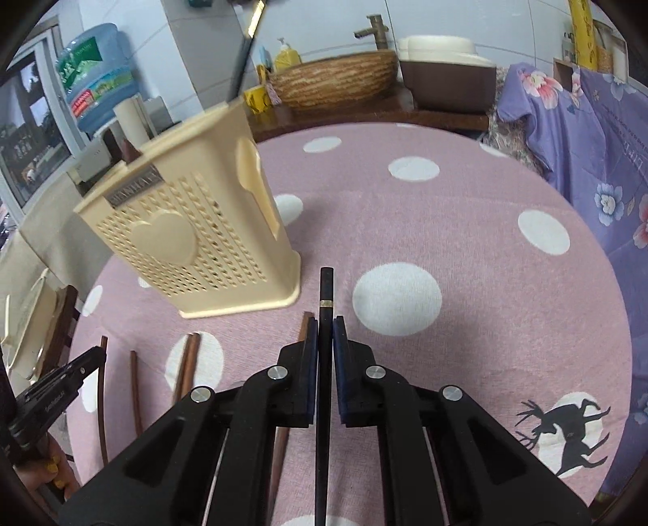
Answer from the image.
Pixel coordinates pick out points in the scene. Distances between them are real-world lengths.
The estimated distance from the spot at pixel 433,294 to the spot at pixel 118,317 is 378 millimetres.
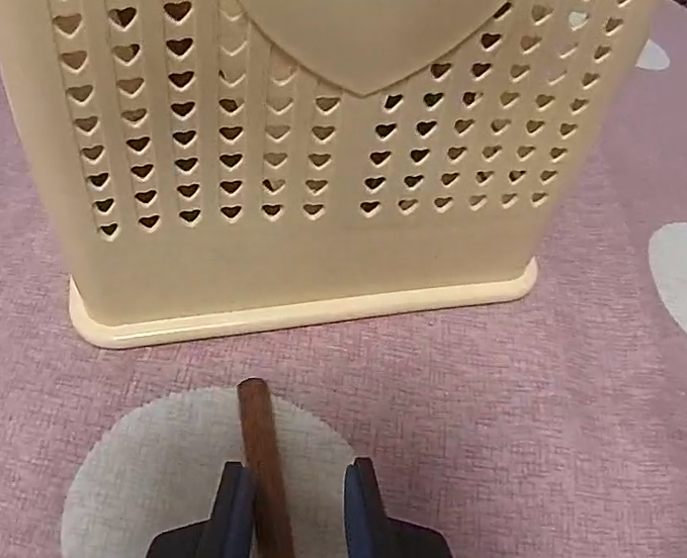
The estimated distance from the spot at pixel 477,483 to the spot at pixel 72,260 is 106 millimetres.
